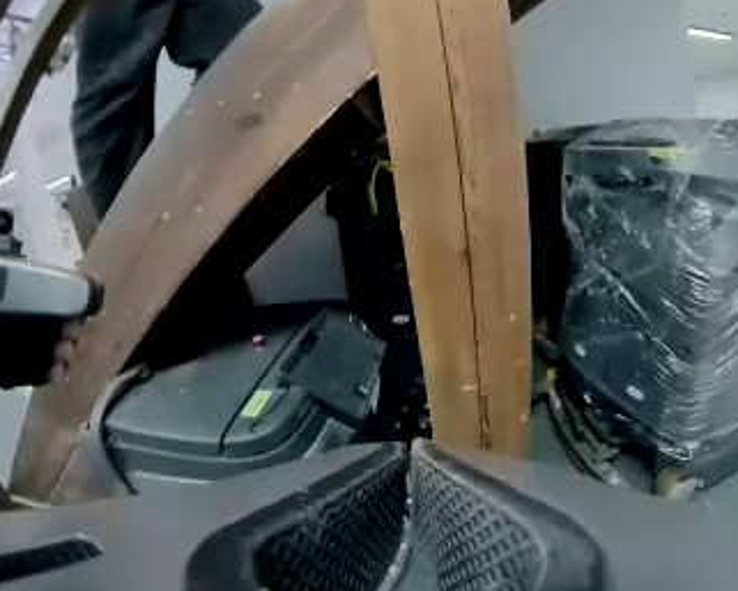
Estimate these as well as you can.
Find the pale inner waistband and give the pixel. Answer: Can't see any pale inner waistband.
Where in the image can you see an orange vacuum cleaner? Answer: Not in the image.
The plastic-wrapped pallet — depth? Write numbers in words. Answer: Fifty-eight centimetres.
